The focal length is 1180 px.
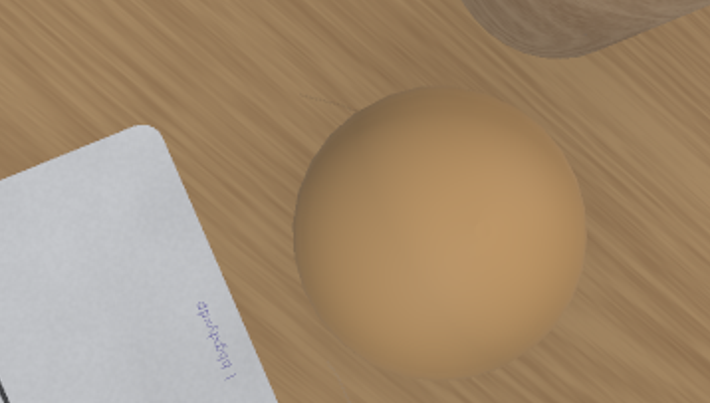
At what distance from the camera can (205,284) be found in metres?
0.182

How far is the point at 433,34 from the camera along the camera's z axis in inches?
7.54

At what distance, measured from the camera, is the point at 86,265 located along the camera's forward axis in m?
0.179

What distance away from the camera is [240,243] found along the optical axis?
18.4 centimetres

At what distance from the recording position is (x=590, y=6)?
0.526 feet

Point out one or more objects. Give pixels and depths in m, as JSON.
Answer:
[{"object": "card", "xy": [94, 350], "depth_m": 0.179}]
